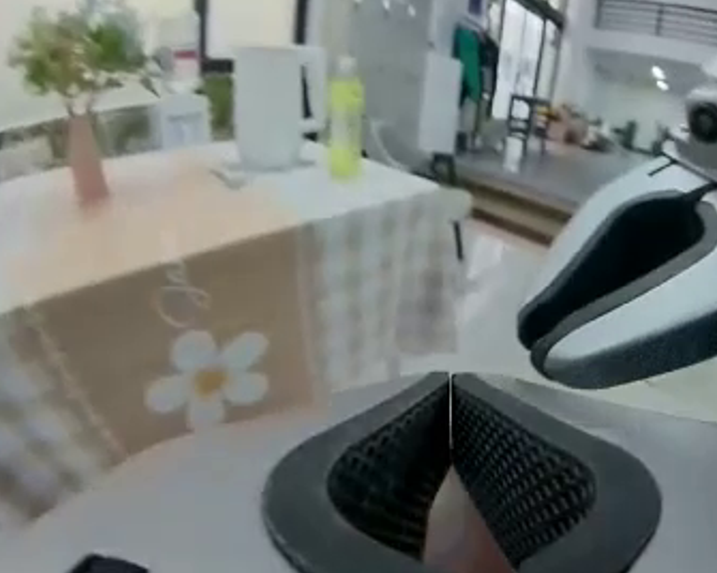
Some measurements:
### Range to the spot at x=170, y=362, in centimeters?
40.6 cm

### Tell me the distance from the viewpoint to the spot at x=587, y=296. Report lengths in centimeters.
12.6 cm

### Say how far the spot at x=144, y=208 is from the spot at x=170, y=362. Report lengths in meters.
0.223 m

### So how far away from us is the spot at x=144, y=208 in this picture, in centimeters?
45.4 cm

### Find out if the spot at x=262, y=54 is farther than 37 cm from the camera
yes

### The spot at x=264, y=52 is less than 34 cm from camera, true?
no

